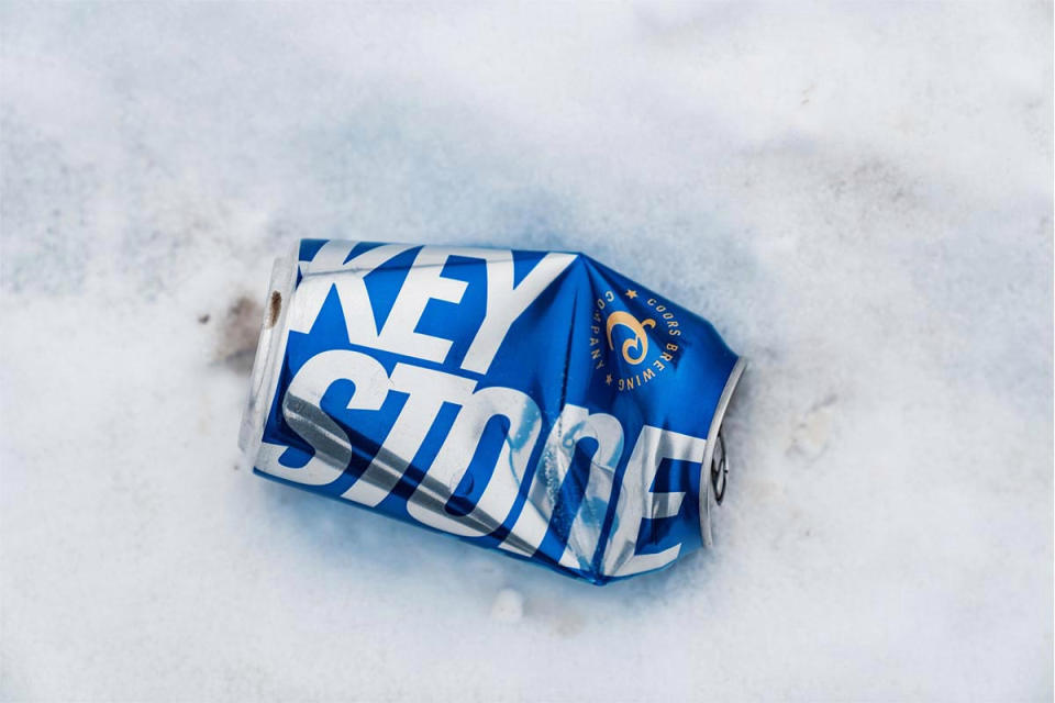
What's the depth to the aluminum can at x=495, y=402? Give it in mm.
320 millimetres
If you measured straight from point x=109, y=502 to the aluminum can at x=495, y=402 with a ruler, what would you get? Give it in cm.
12.1 centimetres
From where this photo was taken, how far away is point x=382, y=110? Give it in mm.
374 millimetres
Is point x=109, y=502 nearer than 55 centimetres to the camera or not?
yes
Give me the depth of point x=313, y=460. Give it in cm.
32.3 centimetres
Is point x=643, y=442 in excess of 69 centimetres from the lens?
no
